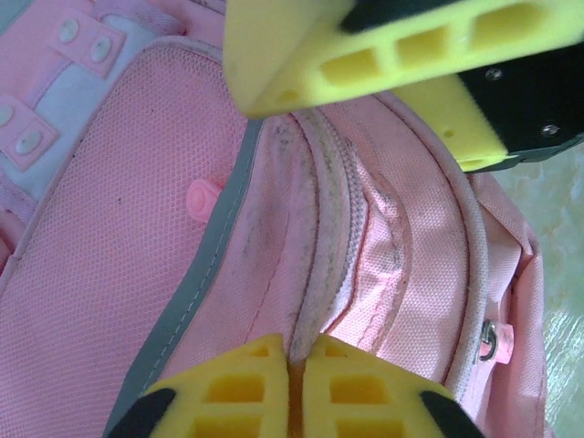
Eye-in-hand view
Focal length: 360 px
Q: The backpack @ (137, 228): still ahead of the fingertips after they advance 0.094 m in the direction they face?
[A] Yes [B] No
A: B
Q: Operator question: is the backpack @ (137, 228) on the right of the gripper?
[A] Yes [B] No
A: B
